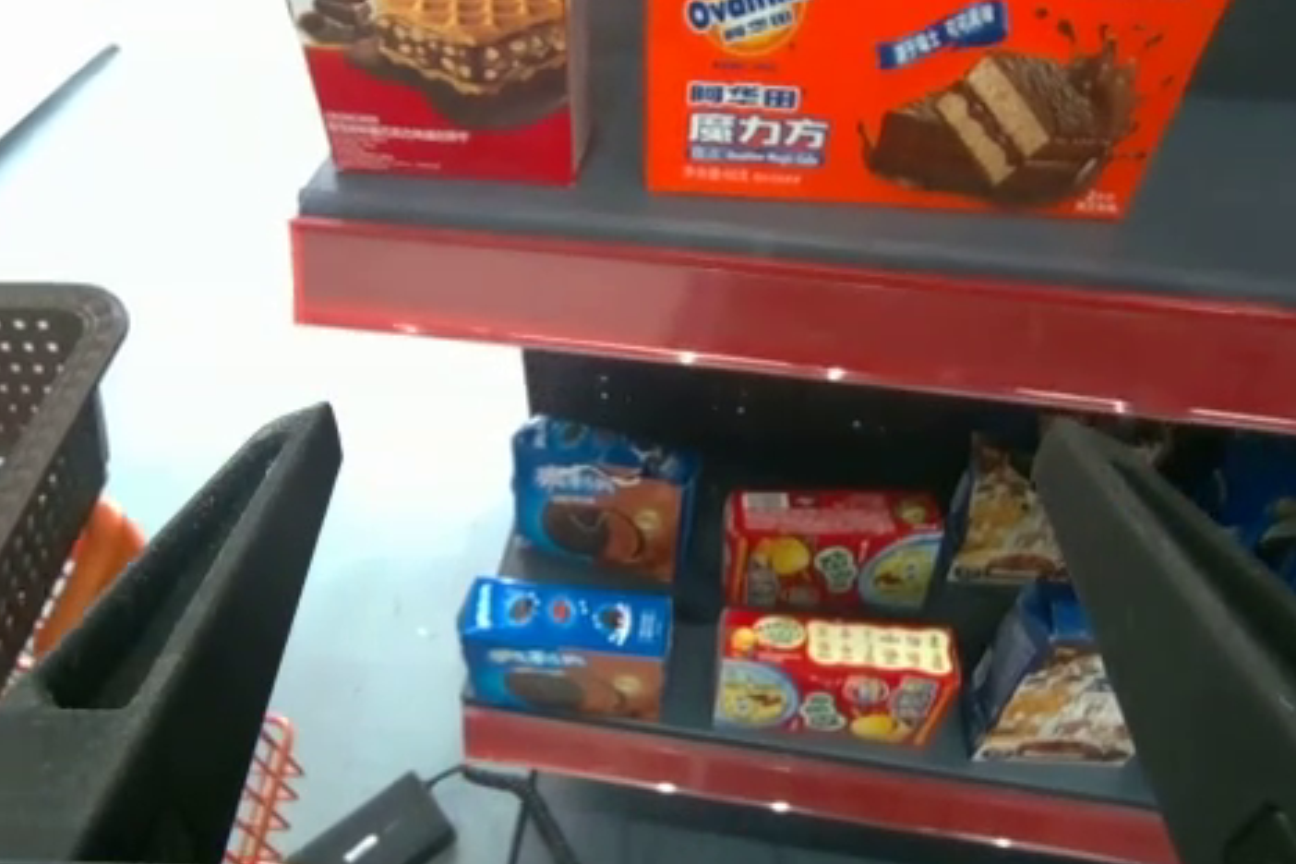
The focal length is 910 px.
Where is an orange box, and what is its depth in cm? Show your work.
Location: (920, 98)
Edge pixels: (649, 102), (1178, 102)
Span in pixels = 1178 - 649 = 529 px
True span ≈ 17.3 cm
Depth = focal length × true span / span in pixels = 910 × 17.3 / 529 = 29.8 cm
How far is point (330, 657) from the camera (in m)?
1.381
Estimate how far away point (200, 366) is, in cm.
181.0
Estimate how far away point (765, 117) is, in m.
0.315
